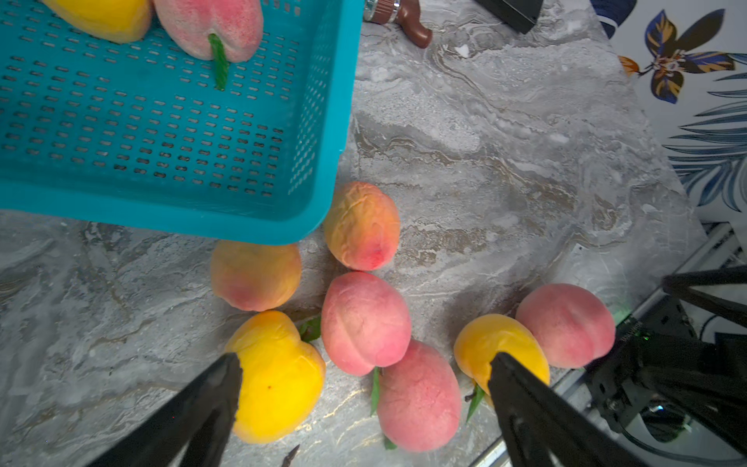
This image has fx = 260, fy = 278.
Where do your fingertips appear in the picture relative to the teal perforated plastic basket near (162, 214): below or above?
In the picture, the fingertips are below the teal perforated plastic basket near (162, 214).

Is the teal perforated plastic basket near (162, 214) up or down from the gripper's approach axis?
For pointing at the teal perforated plastic basket near (162, 214), the required vertical shift in the gripper's own frame is up.

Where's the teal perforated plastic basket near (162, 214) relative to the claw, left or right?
Horizontally, the teal perforated plastic basket near (162, 214) is offset from the gripper to the left.

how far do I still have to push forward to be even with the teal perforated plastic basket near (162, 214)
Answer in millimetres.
Counting only the direction the gripper points, the teal perforated plastic basket near (162, 214) is ahead of the jaw tips by 64 millimetres.

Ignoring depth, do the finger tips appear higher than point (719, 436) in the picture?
Yes.

